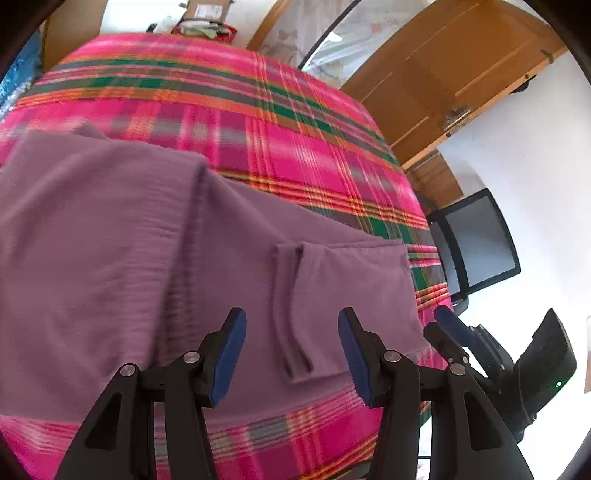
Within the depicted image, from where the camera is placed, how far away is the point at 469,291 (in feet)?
2.59

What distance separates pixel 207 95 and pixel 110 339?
0.964 ft

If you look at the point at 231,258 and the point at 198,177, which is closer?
the point at 198,177

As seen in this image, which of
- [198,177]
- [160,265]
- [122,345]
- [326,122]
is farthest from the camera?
[326,122]

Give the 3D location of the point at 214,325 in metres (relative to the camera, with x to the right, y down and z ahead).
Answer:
(-0.052, 0.046, 0.138)

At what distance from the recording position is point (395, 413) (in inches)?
1.69

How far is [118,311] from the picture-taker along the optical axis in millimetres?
90

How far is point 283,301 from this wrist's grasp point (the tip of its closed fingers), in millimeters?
38

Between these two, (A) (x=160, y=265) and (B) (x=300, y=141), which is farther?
(B) (x=300, y=141)

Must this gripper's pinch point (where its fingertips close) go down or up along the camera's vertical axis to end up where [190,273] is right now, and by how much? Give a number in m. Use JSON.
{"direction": "up", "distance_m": 0.023}

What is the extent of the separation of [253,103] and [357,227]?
8.92 inches

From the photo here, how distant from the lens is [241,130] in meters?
0.23

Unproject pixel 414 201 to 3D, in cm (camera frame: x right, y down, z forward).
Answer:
(25.2, -11.3, 42.3)

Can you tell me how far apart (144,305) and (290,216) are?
143 millimetres

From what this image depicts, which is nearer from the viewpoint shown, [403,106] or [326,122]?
[326,122]

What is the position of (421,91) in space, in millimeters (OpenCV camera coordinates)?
(641, -824, 799)

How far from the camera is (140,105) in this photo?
6.75 inches

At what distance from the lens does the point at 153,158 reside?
112 mm

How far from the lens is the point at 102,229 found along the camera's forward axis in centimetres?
9.6

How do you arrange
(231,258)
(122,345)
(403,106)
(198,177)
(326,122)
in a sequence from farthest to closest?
(403,106) → (326,122) → (231,258) → (198,177) → (122,345)

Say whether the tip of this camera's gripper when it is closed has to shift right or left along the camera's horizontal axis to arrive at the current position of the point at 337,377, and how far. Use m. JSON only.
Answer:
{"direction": "right", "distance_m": 0.034}

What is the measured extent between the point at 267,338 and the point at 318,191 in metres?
0.18

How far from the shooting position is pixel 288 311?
16.5 centimetres

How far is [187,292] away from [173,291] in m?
0.02

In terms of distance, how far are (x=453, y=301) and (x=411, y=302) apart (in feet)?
2.83

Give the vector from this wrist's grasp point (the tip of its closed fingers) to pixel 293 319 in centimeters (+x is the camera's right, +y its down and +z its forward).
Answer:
(-0.1, 1.2, 3.0)

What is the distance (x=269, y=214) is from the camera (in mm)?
192
